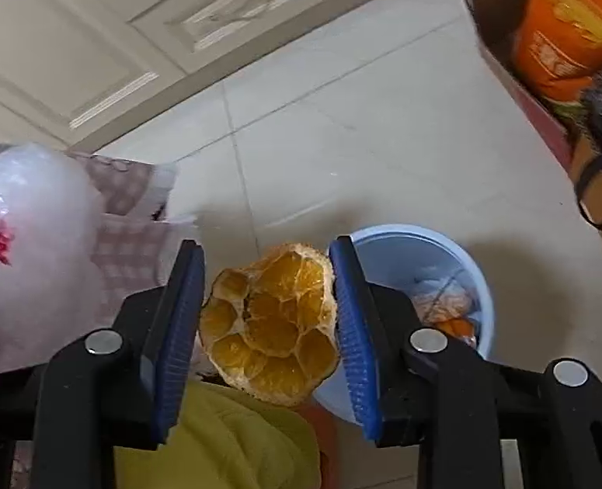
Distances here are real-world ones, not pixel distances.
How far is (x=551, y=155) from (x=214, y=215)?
687 mm

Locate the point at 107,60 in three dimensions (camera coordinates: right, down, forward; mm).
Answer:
(-427, -390, 937)

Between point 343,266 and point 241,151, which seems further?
point 241,151

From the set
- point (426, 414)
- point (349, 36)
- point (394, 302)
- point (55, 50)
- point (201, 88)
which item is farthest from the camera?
point (201, 88)

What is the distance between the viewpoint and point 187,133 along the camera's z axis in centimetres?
111.0

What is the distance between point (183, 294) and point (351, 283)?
3.5cm

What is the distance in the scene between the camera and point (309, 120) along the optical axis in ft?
3.208

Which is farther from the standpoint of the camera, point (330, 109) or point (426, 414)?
point (330, 109)

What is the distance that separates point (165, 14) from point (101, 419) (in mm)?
961

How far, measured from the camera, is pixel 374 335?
8.9 cm

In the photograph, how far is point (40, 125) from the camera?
41.99 inches

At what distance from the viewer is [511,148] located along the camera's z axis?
792mm

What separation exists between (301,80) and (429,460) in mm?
1026

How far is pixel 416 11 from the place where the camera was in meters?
0.929

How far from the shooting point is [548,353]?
0.691m

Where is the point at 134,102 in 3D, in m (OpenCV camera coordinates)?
(-0.407, -0.336, 1.085)

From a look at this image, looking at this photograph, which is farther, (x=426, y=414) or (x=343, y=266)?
(x=343, y=266)

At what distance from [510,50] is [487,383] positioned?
2.797ft

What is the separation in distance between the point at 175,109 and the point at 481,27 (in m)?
0.762

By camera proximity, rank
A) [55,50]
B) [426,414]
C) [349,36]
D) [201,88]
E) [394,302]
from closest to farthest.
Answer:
[426,414], [394,302], [55,50], [349,36], [201,88]

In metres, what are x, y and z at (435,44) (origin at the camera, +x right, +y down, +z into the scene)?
(0.283, -0.396, 0.895)

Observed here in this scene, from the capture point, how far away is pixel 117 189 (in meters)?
0.510

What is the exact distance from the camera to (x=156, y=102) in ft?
3.656
